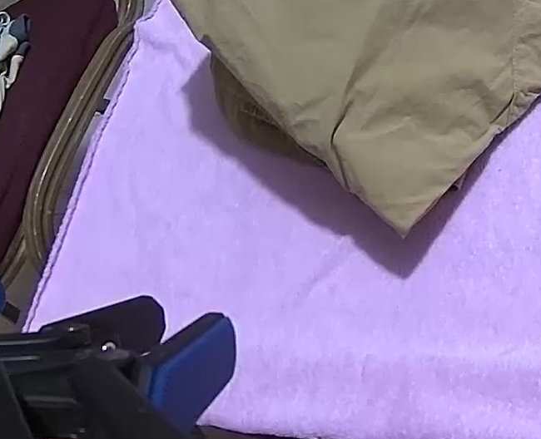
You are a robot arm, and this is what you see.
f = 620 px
Query: Can you tell me whether the spot at (14,162) or the spot at (88,290) is closer to the camera?
Result: Looks like the spot at (88,290).
Query: Depth order question: does the spot at (32,71) come after the spot at (62,267) going away from the camera?
Result: Yes
Query: Tell me how far it is between the spot at (274,221) and the spot at (32,71). Measure in inches.
Result: Best guess: 14.1in.
Query: Could you tell me how far apart the spot at (14,162) and the spot at (88,290) really are? Measure in inches.
Result: roughly 6.6in
Query: depth of the spot at (300,379)
Measure in inches.
Result: I'd say 13.3in.
Query: In this picture, how far from the camera is the spot at (131,261)? Measure in inches.
Result: It's roughly 18.0in from the lens.
Query: Estimate how far from the lens the spot at (274,221) is. Measure in inches.
Result: 15.8in, roughly.
